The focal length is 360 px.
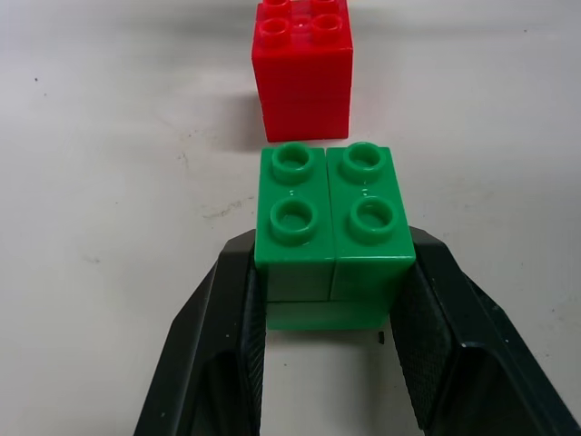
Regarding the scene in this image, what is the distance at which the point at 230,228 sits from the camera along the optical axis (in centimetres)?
11.9

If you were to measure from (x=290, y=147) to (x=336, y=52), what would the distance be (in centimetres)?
3.7

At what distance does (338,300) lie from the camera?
8.6 cm

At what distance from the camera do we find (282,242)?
2.88 inches

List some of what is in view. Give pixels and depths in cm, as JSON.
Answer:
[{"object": "green cube", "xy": [329, 223], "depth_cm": 7.6}, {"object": "red cube", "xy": [303, 68], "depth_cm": 10.9}]

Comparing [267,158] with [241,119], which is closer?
[267,158]

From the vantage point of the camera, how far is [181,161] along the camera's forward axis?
13.9 cm

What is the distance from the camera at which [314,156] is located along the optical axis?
3.40 inches

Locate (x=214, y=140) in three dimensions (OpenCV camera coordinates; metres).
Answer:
(-0.030, -0.031, 0.143)

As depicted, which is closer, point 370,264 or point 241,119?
point 370,264

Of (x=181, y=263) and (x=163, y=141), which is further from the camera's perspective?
(x=163, y=141)

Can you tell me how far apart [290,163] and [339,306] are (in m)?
0.038

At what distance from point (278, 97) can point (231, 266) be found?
0.066 metres

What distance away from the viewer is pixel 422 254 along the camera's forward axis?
0.246ft

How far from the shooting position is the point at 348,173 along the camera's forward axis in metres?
0.084

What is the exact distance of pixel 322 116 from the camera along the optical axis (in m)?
0.125

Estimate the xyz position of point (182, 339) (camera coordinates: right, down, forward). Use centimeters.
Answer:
(-1.9, 2.1, 6.3)

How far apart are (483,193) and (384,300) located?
5.7cm
